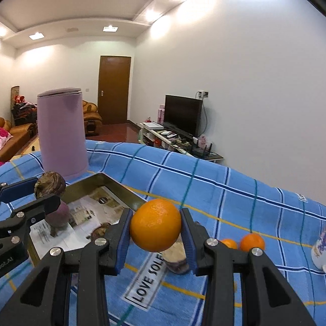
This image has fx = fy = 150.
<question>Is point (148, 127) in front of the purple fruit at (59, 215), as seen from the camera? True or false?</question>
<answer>False.</answer>
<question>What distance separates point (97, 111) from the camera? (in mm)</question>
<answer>3843mm or so.</answer>
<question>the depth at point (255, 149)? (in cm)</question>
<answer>Looks like 119.5cm.</answer>
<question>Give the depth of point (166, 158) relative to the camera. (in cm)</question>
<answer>Point (166, 158) sits about 38.0cm away.</answer>
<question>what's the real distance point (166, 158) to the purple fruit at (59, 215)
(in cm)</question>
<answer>27.2cm</answer>
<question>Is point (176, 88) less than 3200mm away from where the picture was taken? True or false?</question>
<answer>True.</answer>
